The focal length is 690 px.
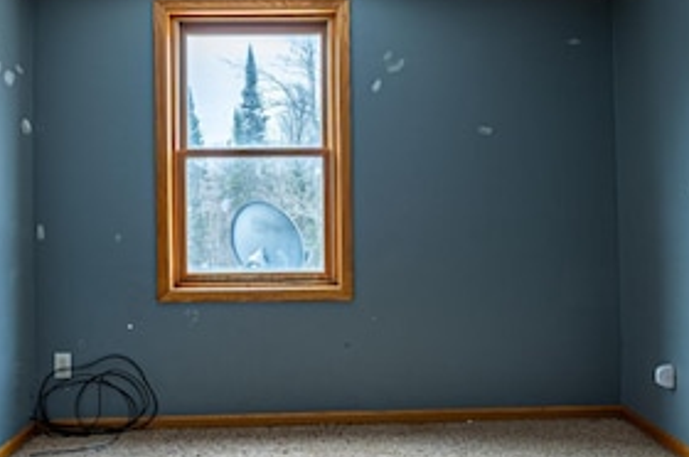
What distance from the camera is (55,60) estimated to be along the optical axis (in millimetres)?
3160

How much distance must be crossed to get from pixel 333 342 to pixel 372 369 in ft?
0.74

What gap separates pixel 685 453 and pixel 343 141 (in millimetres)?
1922

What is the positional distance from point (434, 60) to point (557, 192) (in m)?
0.86

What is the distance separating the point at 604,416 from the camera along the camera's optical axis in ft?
10.9

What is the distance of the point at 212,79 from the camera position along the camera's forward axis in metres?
3.35

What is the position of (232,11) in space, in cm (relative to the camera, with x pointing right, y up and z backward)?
(-53, 103, -323)

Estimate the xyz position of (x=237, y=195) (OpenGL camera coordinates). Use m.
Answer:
(-0.53, 0.17, -3.37)

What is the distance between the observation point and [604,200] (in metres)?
3.34

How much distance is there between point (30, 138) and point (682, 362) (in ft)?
9.66

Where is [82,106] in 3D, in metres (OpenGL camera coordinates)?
(-1.22, 0.57, -3.17)

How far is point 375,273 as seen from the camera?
10.8 ft

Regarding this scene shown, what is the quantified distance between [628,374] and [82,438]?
8.20 feet

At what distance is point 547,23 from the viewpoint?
3.31m

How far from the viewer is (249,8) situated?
322 centimetres

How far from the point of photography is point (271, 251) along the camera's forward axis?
3.39 m

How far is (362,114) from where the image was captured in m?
3.27

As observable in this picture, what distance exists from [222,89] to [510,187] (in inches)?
57.7
